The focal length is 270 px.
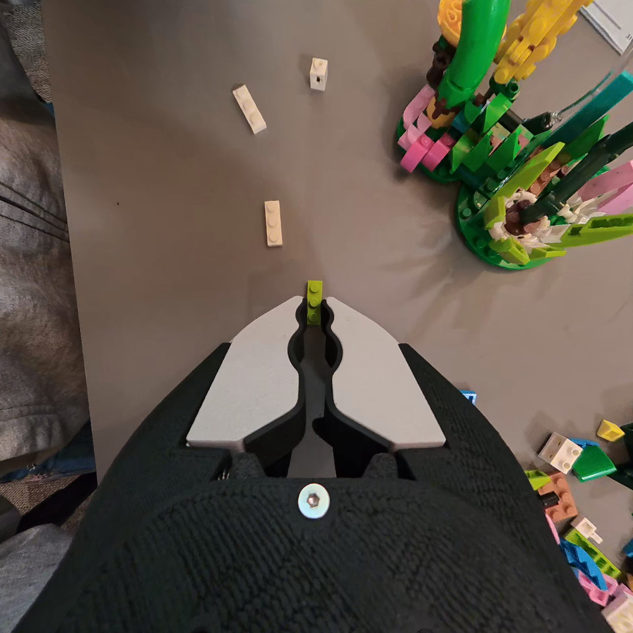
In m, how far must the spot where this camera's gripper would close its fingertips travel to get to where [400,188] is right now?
0.080

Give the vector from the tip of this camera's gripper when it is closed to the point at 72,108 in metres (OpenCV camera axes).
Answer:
(-0.137, -0.109, 0.005)

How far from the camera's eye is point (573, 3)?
9.0 centimetres

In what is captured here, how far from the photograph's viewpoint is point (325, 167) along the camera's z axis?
149mm

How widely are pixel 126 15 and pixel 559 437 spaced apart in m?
0.332

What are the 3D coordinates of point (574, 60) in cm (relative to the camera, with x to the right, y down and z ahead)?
(14.3, -14.2, 14.7)

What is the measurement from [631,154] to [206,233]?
0.241 metres

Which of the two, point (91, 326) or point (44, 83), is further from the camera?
point (44, 83)

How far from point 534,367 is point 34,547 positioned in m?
0.275

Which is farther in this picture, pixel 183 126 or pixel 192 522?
pixel 183 126

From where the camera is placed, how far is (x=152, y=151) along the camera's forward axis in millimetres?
149

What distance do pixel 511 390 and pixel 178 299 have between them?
0.635 ft

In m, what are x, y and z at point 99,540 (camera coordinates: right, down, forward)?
(-0.039, 0.040, 0.048)

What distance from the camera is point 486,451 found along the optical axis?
0.062 m

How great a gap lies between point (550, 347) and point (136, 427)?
0.772 ft

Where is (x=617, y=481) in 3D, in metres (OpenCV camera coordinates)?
(0.160, 0.088, 0.141)

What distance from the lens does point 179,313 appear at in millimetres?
149

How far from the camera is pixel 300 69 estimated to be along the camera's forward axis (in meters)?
0.149

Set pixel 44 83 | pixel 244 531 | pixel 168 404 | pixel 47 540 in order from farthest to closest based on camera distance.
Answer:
pixel 44 83 → pixel 47 540 → pixel 168 404 → pixel 244 531

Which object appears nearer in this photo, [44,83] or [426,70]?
[426,70]

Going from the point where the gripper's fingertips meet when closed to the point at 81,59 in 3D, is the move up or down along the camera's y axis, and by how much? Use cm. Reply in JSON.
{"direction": "up", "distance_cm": 13.6}

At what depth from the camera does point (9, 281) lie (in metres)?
0.143

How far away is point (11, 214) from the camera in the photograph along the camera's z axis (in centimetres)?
14.6

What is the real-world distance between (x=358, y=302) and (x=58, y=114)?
0.199m

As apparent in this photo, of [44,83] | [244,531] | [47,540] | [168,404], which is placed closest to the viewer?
[244,531]

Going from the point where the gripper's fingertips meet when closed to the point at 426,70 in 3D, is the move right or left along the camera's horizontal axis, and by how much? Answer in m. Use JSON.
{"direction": "right", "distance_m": 0.062}

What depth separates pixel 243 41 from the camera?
14.9 cm
